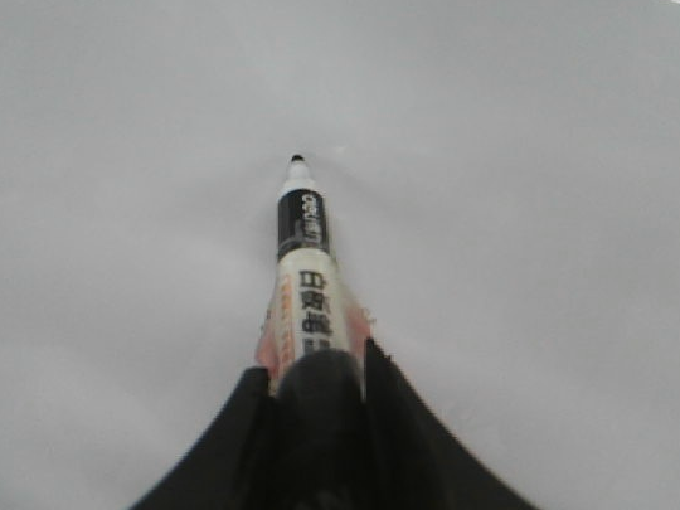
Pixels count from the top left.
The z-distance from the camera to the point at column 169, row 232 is 27 cm.
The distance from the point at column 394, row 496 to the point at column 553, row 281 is 18 cm.
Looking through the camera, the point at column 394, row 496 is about 7 cm away.
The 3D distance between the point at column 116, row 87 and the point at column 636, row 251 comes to 23 cm.
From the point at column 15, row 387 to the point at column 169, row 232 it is 10 cm.
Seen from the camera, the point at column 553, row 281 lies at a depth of 24 cm.
